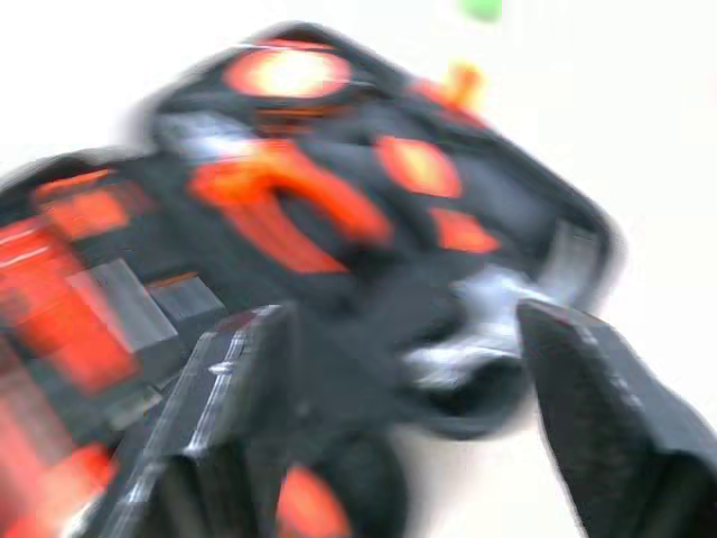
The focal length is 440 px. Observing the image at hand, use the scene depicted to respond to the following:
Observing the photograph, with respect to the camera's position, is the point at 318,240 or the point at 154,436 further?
the point at 318,240

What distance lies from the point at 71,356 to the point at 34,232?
7.0 cm

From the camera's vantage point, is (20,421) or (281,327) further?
(20,421)

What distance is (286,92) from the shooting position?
0.252 m

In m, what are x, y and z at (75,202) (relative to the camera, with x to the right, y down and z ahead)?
(-0.140, -0.035, 0.220)

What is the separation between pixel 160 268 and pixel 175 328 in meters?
0.033

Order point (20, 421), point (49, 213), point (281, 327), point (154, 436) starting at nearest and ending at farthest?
point (154, 436)
point (281, 327)
point (20, 421)
point (49, 213)

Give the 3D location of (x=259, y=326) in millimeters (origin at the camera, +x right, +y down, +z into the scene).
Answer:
(-16, 9, 75)

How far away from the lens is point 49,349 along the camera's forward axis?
0.604 ft

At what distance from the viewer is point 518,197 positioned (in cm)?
23.2

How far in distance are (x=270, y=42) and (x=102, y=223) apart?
15.5 centimetres

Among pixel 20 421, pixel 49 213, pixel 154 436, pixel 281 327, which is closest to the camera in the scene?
pixel 154 436

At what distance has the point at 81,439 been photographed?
16.8cm

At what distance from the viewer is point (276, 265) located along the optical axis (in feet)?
0.682

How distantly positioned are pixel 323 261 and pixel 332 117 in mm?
92

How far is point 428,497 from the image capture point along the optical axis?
0.180 meters

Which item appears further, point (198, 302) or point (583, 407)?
point (198, 302)

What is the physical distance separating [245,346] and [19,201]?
21.7cm

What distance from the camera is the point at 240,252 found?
21.2cm

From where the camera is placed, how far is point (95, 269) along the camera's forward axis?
0.204m

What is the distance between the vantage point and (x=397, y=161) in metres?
0.231

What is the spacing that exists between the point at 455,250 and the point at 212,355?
0.540ft

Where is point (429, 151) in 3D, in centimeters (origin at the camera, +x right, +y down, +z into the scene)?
(4.1, -6.4, 23.7)
